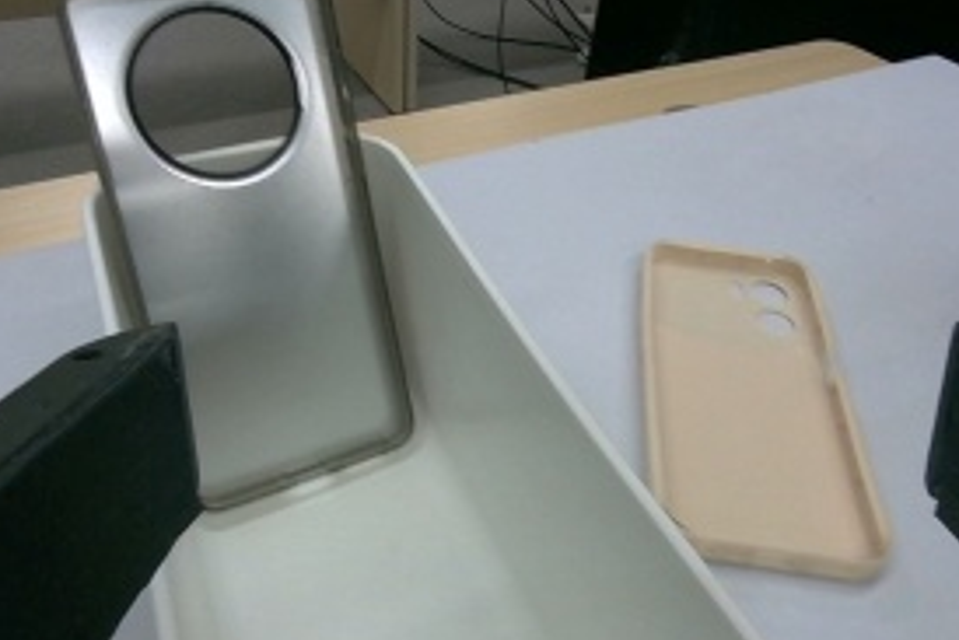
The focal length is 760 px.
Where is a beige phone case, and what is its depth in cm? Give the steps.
Pixel: (761, 473)
Edge pixels: (650, 415), (853, 406)
Size in pixels = sqrt((853 - 650)^2 + (415 - 406)^2) = 203 px
Real size ≈ 8.4 cm
Depth = focal length * real size / size in pixels = 760 * 8.4 / 203 = 31.4 cm
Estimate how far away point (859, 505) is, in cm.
27.7
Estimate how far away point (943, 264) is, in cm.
40.2
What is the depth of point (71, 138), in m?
1.709
